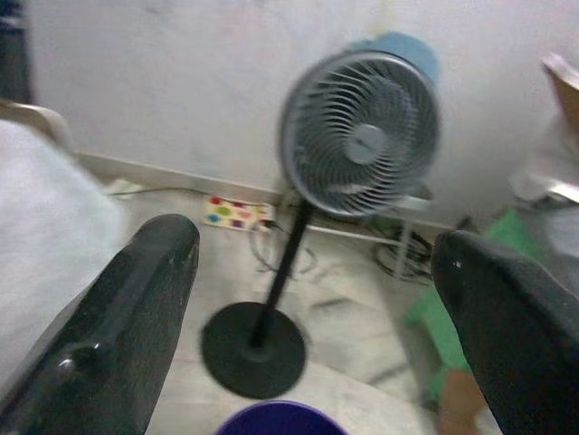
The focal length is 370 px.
the spot at <143, 284> camera range: 0.065 m
the spot at <217, 314>–the spot at <503, 321> distance: 0.979 m
far object the spot at <422, 120> vs the spot at <327, 380>: the spot at <327, 380>
closer to viewer the spot at <503, 321> vs the spot at <217, 314>: the spot at <503, 321>
more distant: the spot at <60, 207> or the spot at <489, 283>: the spot at <60, 207>
